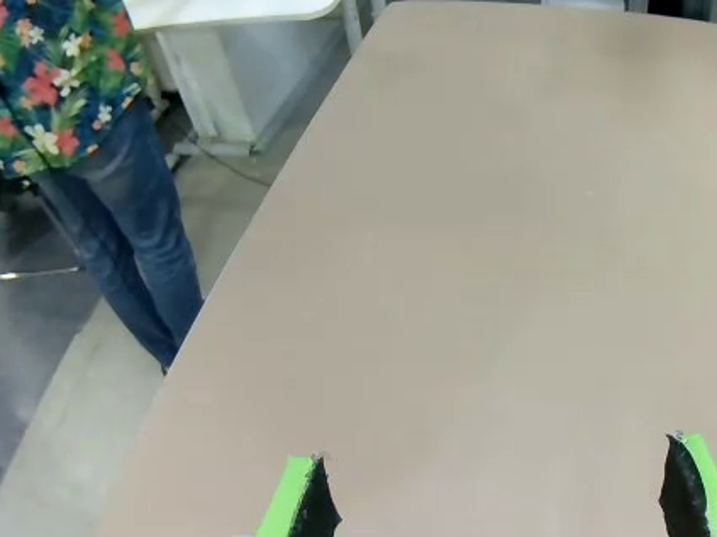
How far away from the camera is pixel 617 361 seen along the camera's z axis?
51.2cm

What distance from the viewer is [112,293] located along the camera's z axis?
149.2 centimetres

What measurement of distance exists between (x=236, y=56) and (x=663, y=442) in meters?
2.00

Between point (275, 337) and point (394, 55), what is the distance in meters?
0.53

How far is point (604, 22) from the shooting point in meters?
0.90

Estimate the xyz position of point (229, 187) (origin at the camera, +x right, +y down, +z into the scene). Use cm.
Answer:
(-48.8, -30.4, 227.5)

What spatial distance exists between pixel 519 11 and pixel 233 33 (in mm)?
1360

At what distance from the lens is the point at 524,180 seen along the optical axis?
0.69 meters

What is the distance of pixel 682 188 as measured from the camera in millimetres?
631

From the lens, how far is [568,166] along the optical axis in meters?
0.69

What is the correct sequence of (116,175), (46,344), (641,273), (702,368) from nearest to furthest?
(702,368) → (641,273) → (116,175) → (46,344)

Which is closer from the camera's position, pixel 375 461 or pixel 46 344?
pixel 375 461

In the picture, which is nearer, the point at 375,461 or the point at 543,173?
the point at 375,461

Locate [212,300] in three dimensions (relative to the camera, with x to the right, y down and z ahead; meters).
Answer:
(-0.160, 0.034, 0.659)

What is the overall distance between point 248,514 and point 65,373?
1627 millimetres

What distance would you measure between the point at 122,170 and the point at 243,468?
810mm

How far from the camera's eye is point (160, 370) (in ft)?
5.89

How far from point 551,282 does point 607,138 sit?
24.8 cm

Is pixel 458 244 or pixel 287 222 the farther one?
pixel 287 222

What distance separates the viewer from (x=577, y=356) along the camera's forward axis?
1.721 ft

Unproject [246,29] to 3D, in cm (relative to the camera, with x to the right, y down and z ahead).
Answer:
(-42.4, -86.7, 211.5)

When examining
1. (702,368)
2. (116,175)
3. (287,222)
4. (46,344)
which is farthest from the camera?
(46,344)

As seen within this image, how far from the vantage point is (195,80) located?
2.20 m
